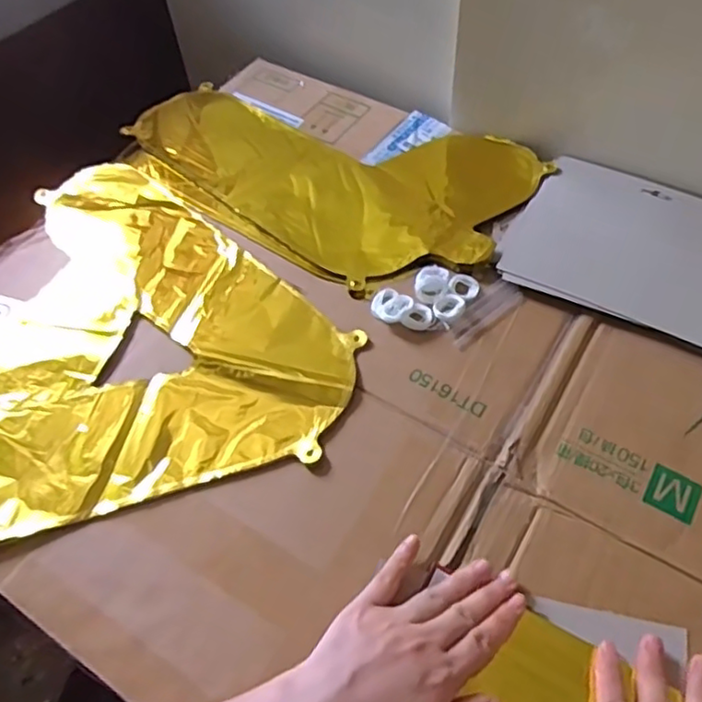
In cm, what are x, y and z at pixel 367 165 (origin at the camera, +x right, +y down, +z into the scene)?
(1.6, -18.9, 66.2)

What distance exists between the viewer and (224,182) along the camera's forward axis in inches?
26.00

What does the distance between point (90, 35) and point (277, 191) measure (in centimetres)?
52.7

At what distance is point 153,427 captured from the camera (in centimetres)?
49.9

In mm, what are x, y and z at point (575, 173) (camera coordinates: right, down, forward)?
(220, -174, 634)

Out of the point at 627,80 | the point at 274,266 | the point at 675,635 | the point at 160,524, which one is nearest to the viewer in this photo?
the point at 675,635

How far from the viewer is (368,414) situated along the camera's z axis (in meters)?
0.50

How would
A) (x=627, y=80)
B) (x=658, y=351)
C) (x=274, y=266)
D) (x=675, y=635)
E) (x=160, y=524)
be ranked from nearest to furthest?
(x=675, y=635), (x=160, y=524), (x=658, y=351), (x=274, y=266), (x=627, y=80)

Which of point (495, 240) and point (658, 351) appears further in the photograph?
point (495, 240)

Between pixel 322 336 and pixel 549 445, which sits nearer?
pixel 549 445

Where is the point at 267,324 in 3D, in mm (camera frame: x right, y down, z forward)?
(-69, -22, 550)

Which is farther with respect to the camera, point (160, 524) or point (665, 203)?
point (665, 203)

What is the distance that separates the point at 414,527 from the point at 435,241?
0.850 feet

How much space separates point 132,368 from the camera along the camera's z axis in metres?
0.54

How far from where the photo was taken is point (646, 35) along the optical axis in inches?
24.70

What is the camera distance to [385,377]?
1.697 ft

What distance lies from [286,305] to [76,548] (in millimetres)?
240

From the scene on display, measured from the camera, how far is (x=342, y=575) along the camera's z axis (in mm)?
434

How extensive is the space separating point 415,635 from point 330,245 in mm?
340

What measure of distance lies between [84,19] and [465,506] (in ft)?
2.90

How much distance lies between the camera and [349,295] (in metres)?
0.57

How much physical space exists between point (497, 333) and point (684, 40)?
14.27 inches

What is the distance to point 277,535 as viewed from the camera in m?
0.45
